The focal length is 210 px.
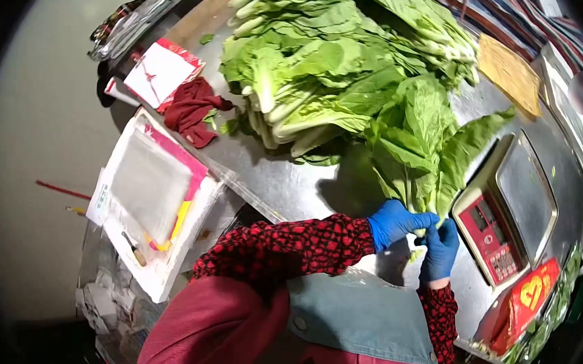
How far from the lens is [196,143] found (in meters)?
0.578

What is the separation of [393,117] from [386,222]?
0.153 m

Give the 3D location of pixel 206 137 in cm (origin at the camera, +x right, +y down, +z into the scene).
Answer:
(-24.7, -12.9, 56.4)

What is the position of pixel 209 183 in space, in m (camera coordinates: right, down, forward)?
(-0.213, 0.003, 0.517)

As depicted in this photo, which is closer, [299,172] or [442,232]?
[442,232]

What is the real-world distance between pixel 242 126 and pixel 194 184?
8.06 inches

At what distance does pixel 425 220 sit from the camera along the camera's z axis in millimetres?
269

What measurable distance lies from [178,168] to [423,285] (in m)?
0.650

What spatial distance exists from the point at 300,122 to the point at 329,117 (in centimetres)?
5.2

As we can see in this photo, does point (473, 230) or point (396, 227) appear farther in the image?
point (473, 230)

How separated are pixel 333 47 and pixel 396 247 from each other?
0.452m

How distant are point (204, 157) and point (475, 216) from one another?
2.417ft

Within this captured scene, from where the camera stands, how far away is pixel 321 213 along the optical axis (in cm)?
47.5

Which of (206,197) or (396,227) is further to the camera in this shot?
(206,197)

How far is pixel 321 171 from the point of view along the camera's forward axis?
491 mm

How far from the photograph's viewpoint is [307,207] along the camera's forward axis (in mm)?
487

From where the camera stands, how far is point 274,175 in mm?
518

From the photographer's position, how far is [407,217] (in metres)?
0.276

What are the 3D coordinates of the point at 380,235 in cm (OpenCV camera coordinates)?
(12.7, 7.6, 27.5)

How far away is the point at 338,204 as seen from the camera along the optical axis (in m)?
0.645

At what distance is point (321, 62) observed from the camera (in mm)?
305
